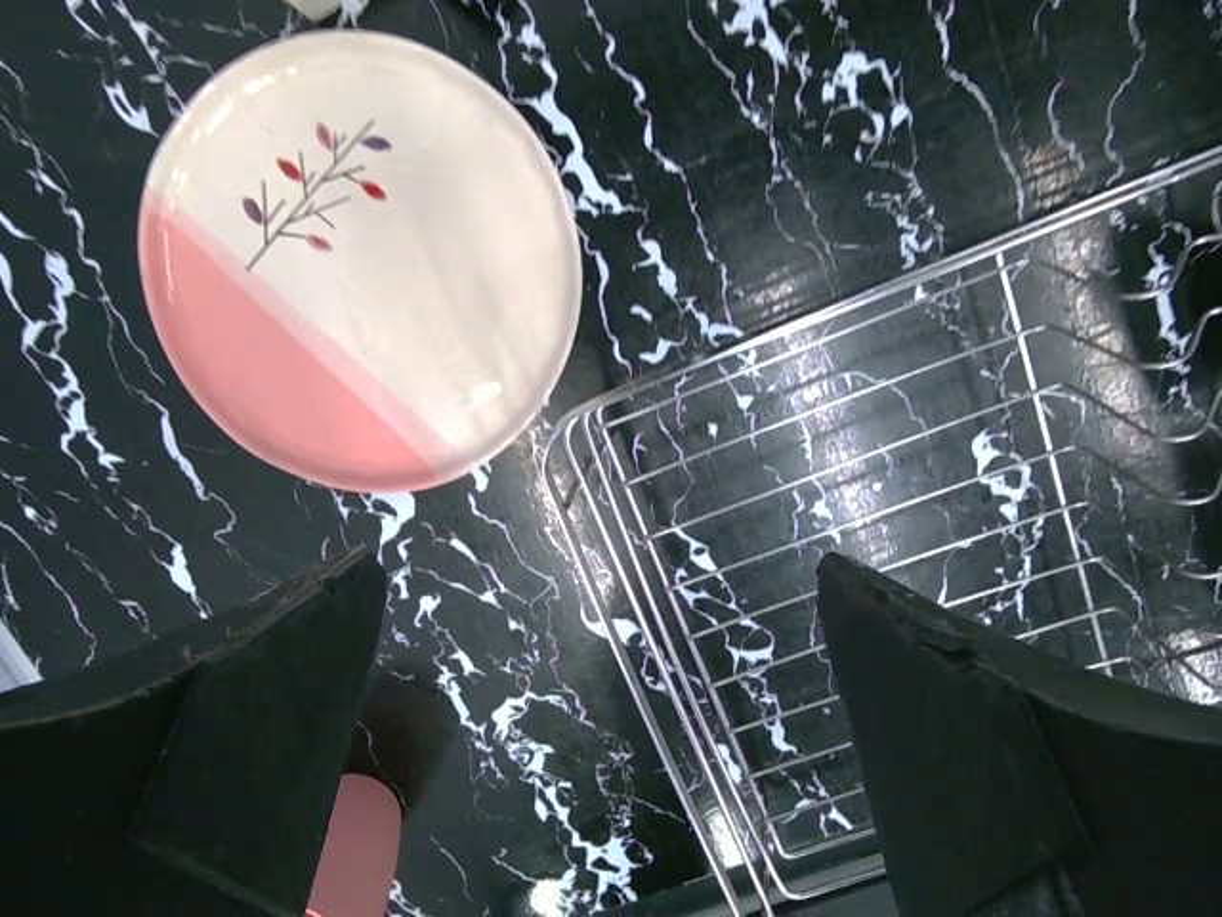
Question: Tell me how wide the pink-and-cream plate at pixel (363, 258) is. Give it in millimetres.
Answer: approx. 209 millimetres

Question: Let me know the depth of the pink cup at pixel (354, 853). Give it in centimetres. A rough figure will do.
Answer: approx. 36 centimetres

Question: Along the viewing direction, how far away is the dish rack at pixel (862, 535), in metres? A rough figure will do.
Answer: approx. 0.39 metres

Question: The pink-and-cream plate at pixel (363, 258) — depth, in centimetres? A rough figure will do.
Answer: approx. 35 centimetres

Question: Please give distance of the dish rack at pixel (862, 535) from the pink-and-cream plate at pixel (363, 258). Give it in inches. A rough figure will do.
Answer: approx. 11 inches

